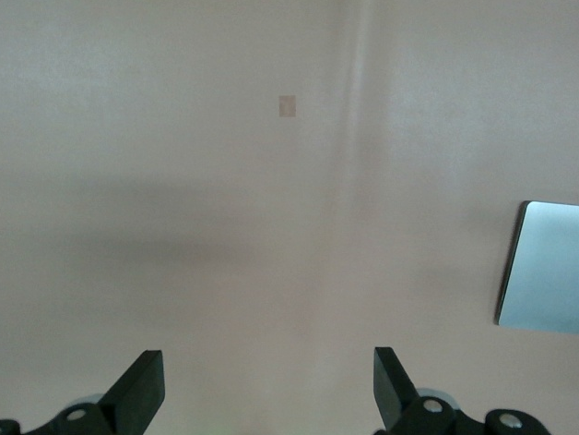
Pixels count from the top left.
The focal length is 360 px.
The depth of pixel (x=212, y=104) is 20.5in.
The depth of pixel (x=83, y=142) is 21.0in.
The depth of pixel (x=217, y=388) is 24.4in.
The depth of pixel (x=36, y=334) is 23.7in.
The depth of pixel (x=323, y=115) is 20.5in.
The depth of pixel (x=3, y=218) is 22.0in.
